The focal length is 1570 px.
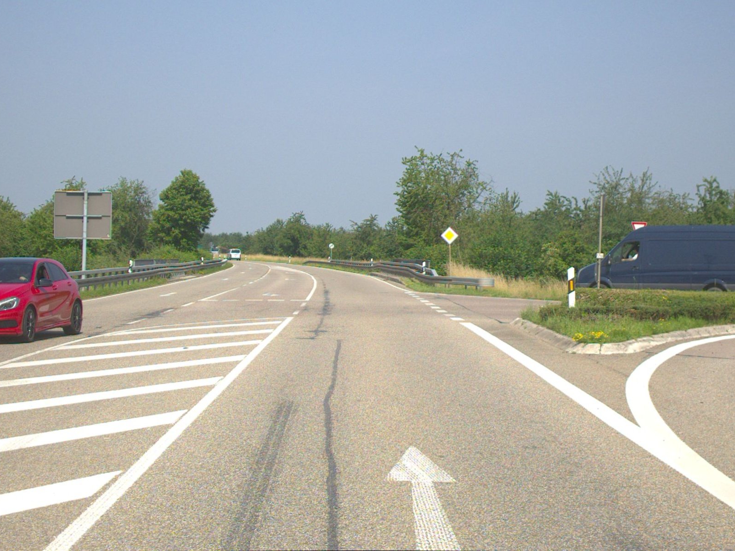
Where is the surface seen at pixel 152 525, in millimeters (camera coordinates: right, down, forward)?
(-1229, 1417, 8981)

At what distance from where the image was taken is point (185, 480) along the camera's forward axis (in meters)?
10.7

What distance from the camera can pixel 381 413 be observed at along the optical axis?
50.4ft

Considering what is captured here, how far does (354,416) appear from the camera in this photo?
15.1m

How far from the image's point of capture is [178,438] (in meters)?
13.1

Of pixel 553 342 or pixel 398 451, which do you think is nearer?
pixel 398 451

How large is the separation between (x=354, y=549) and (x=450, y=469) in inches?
128

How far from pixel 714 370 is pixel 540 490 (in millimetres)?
11749

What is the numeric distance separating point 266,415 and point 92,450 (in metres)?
2.91

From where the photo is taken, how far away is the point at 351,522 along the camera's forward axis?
9161 millimetres

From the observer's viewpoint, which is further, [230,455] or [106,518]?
[230,455]

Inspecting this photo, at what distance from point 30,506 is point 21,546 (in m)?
1.22

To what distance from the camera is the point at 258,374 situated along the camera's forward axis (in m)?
19.8

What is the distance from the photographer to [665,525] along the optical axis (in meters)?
9.33

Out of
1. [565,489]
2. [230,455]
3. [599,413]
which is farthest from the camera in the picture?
[599,413]

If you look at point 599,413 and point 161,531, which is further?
point 599,413

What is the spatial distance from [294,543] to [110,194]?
197 ft

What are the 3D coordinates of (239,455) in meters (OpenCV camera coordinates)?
(-0.98, 1.38, 12.08)

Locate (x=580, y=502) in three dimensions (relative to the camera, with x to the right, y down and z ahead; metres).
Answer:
(1.36, 1.44, 10.08)

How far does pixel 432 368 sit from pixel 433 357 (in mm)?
2213

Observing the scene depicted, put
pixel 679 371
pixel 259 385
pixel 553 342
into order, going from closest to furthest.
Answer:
pixel 259 385
pixel 679 371
pixel 553 342

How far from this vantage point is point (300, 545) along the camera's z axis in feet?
28.0

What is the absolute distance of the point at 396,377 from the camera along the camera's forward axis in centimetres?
1972
